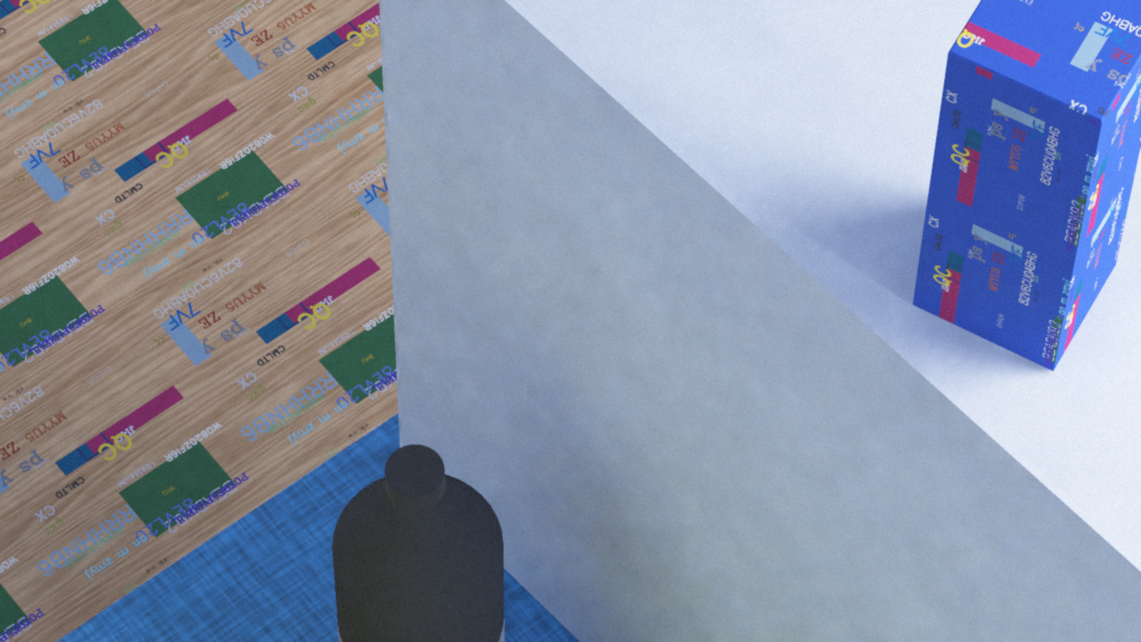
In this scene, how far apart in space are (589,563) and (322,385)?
1056mm

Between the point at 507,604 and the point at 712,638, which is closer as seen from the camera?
the point at 712,638

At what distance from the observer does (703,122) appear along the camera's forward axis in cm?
208.5

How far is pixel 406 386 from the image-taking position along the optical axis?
100.19 inches

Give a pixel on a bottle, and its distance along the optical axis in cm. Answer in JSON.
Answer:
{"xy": [418, 557], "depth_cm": 230.4}

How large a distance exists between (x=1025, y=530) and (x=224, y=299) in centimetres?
160.6

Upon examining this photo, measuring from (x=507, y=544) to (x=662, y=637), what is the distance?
0.141 m

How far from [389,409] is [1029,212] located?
1.624 m

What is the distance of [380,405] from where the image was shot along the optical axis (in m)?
3.515

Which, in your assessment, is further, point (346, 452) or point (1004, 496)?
point (346, 452)

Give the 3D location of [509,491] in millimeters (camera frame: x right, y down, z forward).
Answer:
(-34, 94, 2519)

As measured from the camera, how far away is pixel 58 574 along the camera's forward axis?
3437 millimetres

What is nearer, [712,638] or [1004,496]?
[1004,496]

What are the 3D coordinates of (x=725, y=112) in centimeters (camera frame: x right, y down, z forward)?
(7.1, -9.5, 208.8)

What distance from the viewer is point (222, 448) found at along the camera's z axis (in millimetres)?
3494

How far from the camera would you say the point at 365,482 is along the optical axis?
2631mm

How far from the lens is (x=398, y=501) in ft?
7.484

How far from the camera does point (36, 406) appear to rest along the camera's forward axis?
351.2cm
